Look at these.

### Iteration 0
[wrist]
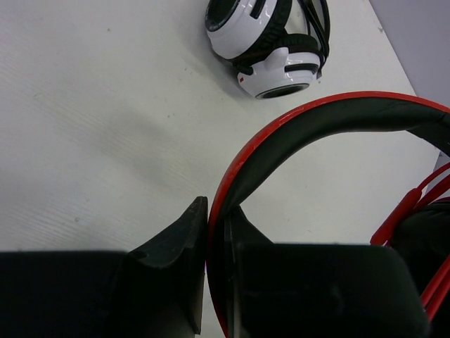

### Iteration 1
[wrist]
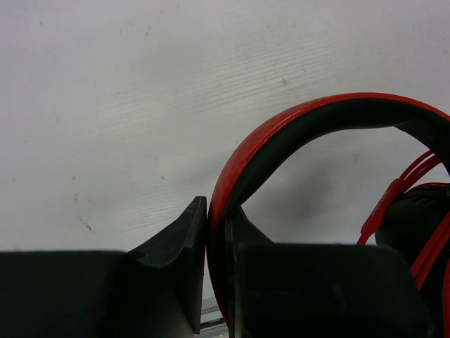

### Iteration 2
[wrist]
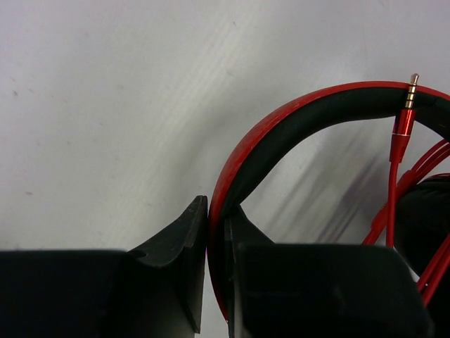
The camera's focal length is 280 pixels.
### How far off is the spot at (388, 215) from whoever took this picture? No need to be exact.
Roughly 15 cm.

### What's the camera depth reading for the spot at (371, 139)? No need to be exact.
The spot at (371, 139) sits about 21 cm away.

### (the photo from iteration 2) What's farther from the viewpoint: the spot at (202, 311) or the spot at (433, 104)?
The spot at (202, 311), by depth.

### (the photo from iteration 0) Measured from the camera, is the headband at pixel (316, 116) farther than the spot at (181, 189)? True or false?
False

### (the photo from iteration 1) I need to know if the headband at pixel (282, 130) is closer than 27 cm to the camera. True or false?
True

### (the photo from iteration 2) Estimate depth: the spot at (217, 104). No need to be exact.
20 cm from the camera.

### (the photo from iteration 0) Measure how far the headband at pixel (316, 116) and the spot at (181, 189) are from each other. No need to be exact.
Around 24 cm, point to point.

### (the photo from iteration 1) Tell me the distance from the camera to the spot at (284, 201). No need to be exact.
Approximately 30 cm.

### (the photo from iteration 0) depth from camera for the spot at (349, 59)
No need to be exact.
Estimated at 49 cm.

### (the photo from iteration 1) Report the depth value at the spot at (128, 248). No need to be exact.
That's 30 cm.

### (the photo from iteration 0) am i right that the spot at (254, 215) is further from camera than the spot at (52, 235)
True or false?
True

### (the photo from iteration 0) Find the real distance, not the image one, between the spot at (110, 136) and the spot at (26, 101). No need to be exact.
Around 7 cm, point to point.

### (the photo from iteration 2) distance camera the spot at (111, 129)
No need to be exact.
The spot at (111, 129) sits about 19 cm away.

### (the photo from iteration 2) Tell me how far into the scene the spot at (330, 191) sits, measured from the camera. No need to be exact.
21 cm or so.

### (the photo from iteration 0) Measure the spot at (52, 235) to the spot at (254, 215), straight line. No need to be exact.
~25 cm

